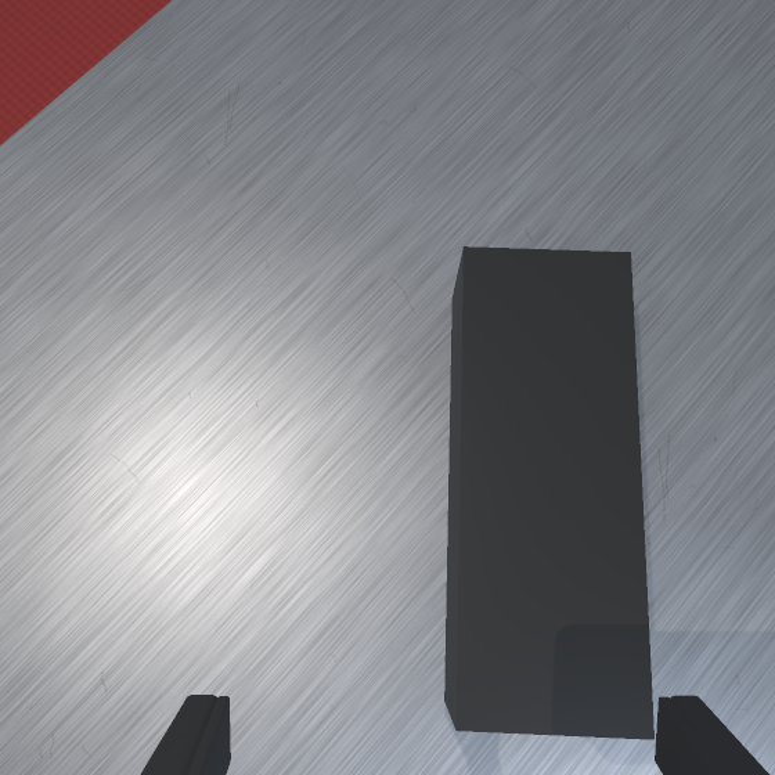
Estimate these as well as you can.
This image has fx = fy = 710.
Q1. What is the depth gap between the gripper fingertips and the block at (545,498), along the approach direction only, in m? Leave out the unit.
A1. 0.109

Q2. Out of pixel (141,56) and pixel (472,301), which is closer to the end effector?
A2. pixel (472,301)

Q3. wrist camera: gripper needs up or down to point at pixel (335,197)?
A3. up

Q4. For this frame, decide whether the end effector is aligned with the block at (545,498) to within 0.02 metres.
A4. no

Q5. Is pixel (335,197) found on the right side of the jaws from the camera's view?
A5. no

